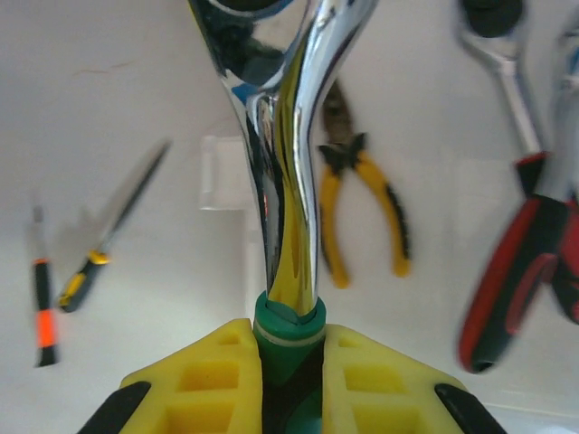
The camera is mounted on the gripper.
I'd like the distance from the camera to the yellow pliers at (331,214). 9.4 inches
I'd like the distance from the camera to the point at (20,120). 14.0 inches
I'd like the distance from the camera to the point at (551,351). 7.9 inches
I'd like the distance from the camera to the point at (149,109). 12.0 inches
I'd like the distance from the camera to the point at (98,346). 12.1 inches
